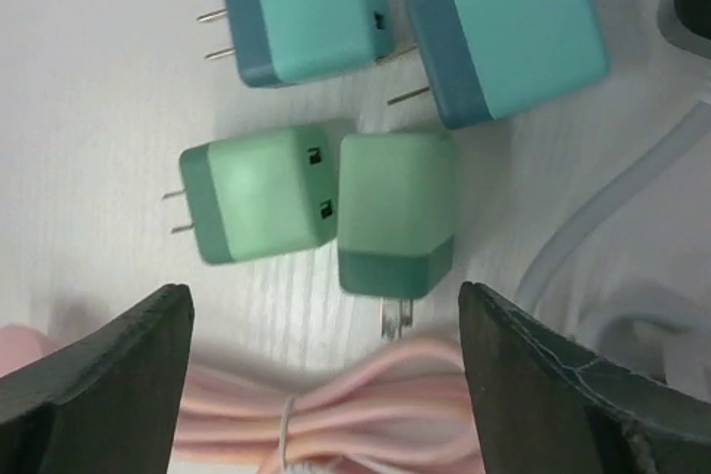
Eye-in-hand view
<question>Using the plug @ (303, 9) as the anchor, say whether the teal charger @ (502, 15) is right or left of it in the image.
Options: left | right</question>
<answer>right</answer>
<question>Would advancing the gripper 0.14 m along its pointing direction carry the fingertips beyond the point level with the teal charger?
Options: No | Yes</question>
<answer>Yes</answer>
